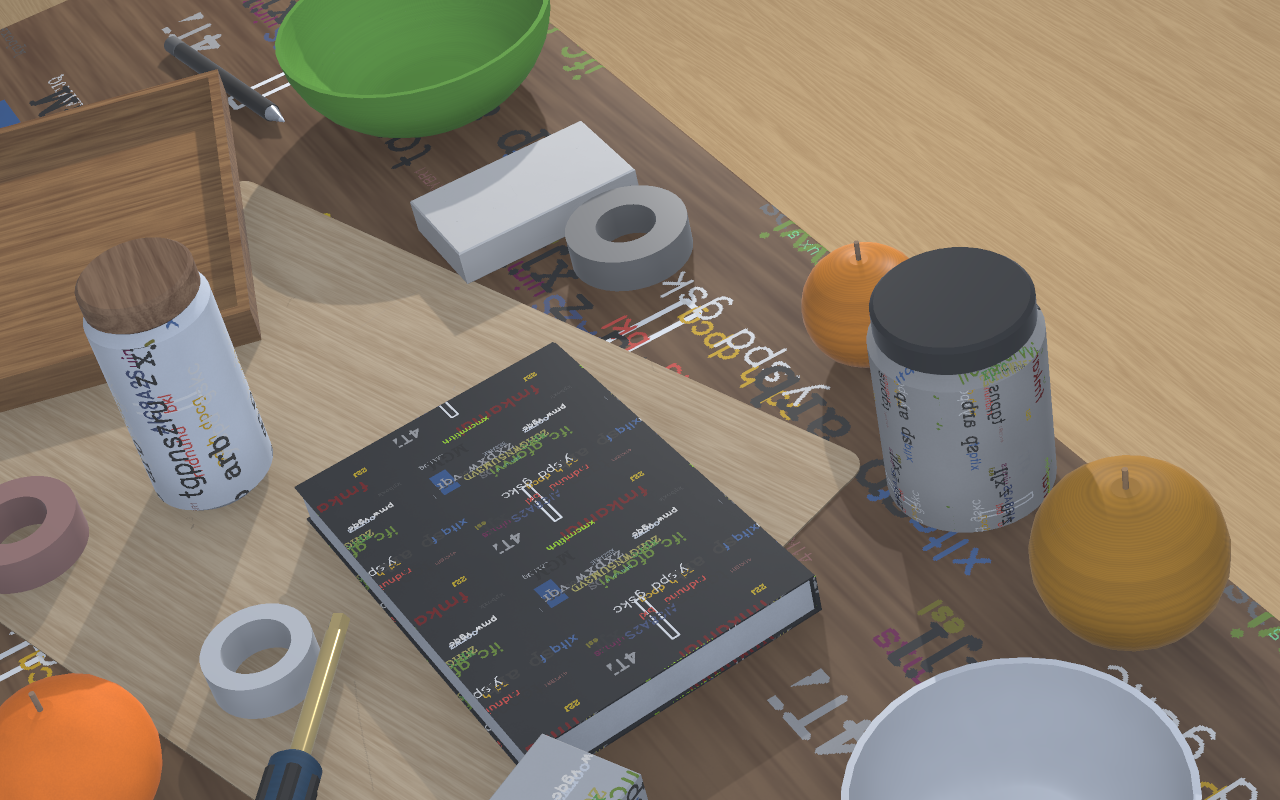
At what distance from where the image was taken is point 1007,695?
0.896 m

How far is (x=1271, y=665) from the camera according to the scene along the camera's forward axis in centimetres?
91.1

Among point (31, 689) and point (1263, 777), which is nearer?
point (1263, 777)

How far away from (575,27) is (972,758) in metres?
1.971

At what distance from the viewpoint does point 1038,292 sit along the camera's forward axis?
224.2 centimetres

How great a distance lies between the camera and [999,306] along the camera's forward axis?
3.073 ft

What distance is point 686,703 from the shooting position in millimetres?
951

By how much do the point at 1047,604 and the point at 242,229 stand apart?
0.535 meters

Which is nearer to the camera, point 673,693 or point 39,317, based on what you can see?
point 673,693

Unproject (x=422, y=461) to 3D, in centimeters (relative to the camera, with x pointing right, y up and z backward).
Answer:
(-10.2, -2.9, -105.9)

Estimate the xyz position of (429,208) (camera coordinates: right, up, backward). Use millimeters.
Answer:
(-112, 102, -1211)

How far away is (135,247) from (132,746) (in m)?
0.245

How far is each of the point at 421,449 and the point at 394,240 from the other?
0.203 metres

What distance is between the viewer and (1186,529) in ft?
2.903

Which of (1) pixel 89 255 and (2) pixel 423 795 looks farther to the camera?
(1) pixel 89 255

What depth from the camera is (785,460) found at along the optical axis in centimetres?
104.8

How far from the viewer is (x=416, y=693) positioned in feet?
3.217
